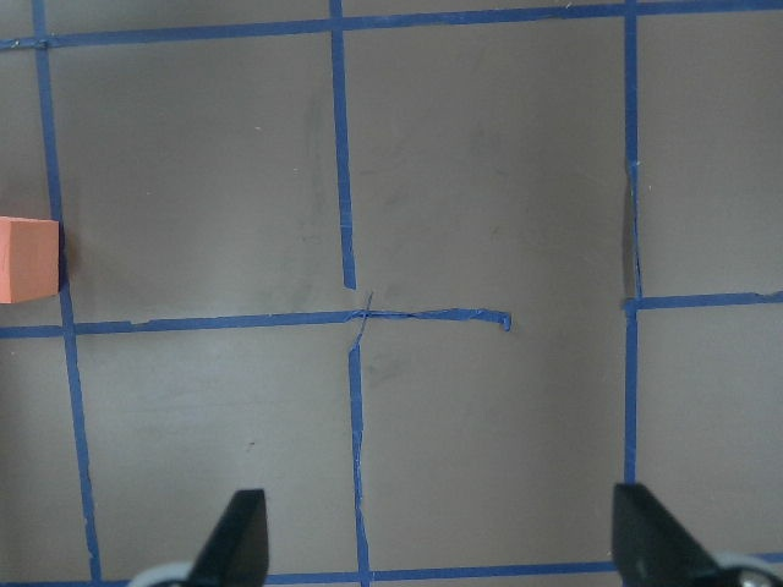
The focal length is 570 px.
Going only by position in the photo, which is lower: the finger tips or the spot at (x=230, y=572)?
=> the spot at (x=230, y=572)
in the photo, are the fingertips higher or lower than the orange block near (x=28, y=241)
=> lower
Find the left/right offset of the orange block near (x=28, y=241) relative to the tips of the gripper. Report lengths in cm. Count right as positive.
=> -29.7
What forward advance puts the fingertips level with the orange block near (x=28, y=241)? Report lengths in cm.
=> 28.3
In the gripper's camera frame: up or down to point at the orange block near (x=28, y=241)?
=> up
